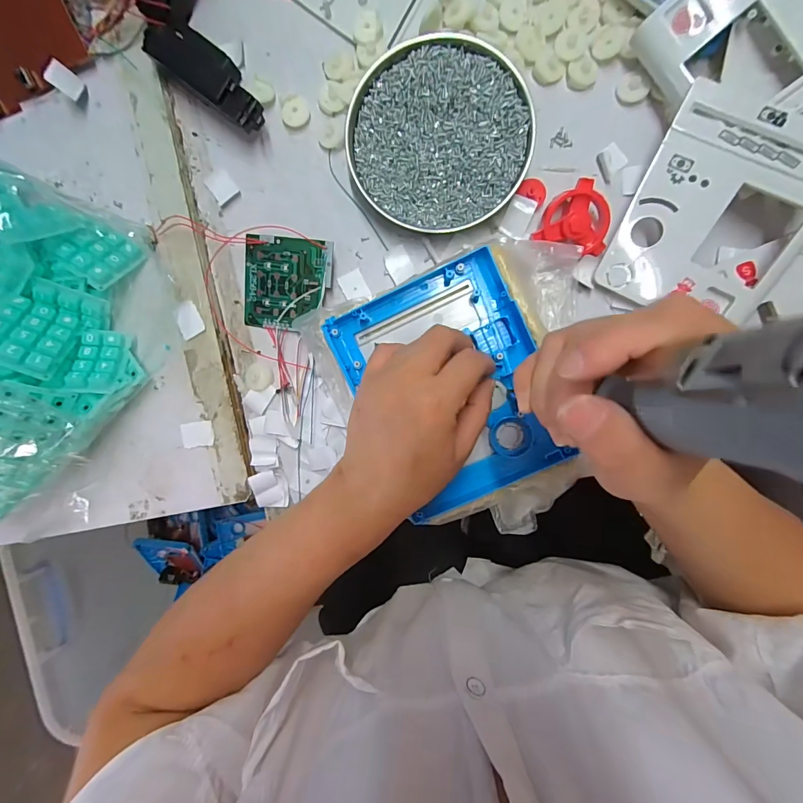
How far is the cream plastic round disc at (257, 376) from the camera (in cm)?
33.7
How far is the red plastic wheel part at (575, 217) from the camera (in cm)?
30.2
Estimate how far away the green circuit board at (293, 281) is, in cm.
32.1
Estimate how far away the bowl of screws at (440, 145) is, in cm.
30.3
